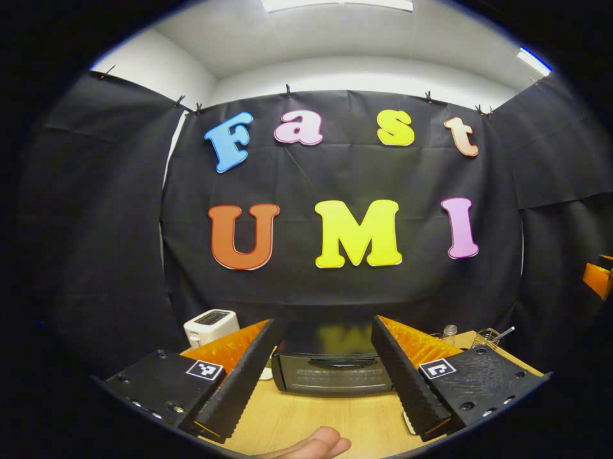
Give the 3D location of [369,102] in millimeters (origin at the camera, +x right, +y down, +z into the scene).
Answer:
(317, -785, 857)

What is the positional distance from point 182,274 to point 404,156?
1225 mm

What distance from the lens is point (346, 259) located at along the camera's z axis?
0.814 metres

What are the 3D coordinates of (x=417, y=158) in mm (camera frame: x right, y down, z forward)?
(528, -396, 821)

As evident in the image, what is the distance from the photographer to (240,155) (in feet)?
2.872

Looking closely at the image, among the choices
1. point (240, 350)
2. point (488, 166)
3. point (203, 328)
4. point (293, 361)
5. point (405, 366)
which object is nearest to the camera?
point (405, 366)

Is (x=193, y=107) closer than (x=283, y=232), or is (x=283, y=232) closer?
(x=283, y=232)

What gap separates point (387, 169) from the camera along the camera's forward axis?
2.723ft

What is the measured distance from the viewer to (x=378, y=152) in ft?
2.760

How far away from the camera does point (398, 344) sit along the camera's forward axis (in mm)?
89

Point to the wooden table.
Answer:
(327, 421)

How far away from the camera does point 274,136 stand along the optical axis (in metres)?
0.876

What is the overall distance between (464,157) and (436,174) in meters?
0.250

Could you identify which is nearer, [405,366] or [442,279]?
[405,366]

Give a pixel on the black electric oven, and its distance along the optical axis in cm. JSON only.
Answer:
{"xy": [331, 373], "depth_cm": 34.8}

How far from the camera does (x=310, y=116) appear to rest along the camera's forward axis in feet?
2.860

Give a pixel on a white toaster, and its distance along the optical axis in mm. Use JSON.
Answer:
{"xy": [211, 326], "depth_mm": 550}

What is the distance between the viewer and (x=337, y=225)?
0.830 metres

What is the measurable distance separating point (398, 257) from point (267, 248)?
21.87 inches

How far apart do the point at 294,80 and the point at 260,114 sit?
1.207 ft
